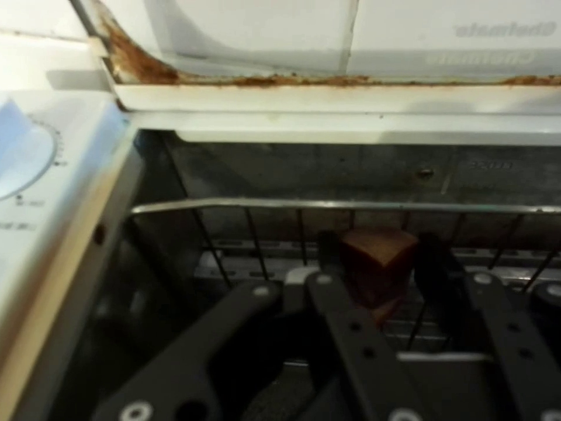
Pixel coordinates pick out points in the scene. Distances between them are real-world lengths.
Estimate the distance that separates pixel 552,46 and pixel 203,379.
The estimated distance from pixel 203,379 to pixel 552,46 is 17.5 centimetres.

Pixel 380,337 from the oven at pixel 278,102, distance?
Pixel 380,337 and the oven at pixel 278,102 are 10.6 centimetres apart.

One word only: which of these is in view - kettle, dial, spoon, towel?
Dial

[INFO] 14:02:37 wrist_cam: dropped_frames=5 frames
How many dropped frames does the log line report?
The log reports 5 dropped frames.

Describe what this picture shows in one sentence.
A black gripper is holding a reddish-brown wedge-shaped object over the wire rack inside a small, worn toaster oven.

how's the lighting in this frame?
It's uneven, with a bright white exterior and a dark oven interior.

